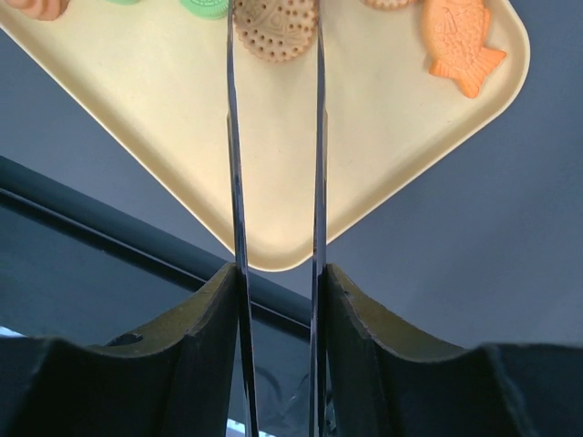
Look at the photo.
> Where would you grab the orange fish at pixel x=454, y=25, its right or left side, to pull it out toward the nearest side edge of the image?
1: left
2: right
2
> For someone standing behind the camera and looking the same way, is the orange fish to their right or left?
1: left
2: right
2
